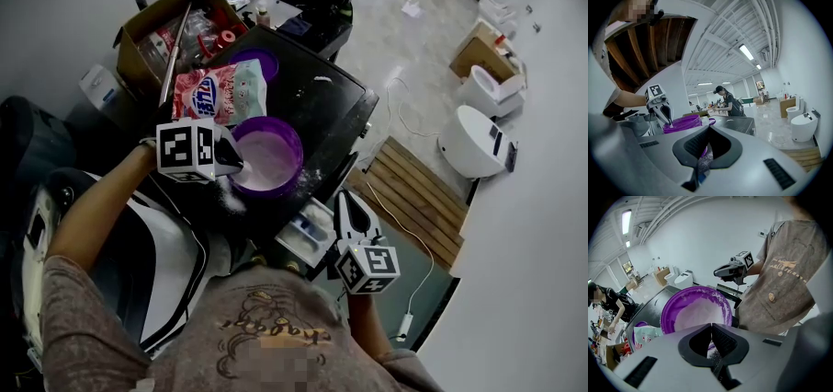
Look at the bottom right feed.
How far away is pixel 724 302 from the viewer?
152 millimetres

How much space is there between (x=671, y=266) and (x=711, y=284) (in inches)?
69.84

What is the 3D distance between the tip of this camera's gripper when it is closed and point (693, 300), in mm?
104

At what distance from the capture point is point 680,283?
1.680 meters

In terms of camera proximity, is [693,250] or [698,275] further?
[698,275]

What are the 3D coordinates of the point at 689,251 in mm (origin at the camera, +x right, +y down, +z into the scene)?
(-624, -1312, 1430)

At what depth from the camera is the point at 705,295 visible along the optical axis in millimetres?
185

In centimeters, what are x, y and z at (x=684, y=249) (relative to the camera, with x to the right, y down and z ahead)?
(-82.5, -142.9, 145.1)

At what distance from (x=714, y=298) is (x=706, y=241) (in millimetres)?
1584

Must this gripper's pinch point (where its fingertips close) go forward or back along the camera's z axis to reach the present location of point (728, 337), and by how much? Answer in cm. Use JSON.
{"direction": "back", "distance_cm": 4.5}

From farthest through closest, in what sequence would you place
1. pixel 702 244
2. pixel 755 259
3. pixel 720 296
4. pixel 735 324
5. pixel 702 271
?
1. pixel 702 271
2. pixel 702 244
3. pixel 755 259
4. pixel 735 324
5. pixel 720 296

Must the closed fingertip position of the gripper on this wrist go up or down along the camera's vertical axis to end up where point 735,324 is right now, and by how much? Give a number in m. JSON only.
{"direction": "down", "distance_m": 0.096}

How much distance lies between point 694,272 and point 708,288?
195.5cm

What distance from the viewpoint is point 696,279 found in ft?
6.738

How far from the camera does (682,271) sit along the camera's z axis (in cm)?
213.9

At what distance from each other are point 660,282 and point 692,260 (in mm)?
1713

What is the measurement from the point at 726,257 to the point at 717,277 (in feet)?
1.987

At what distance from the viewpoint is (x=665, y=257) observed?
2017 mm

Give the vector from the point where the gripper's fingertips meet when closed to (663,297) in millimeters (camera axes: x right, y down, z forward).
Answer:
(-342, -32, 244)

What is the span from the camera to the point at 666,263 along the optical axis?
2.219 meters

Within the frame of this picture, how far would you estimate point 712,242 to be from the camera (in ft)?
3.459

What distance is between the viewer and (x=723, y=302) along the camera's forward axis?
0.514 ft

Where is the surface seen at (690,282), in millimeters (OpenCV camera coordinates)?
(-718, -446, 2062)

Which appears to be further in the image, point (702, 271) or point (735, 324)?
point (702, 271)

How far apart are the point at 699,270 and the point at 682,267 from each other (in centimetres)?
86.0

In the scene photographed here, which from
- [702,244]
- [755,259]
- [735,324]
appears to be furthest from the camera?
[702,244]

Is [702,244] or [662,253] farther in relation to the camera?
[662,253]
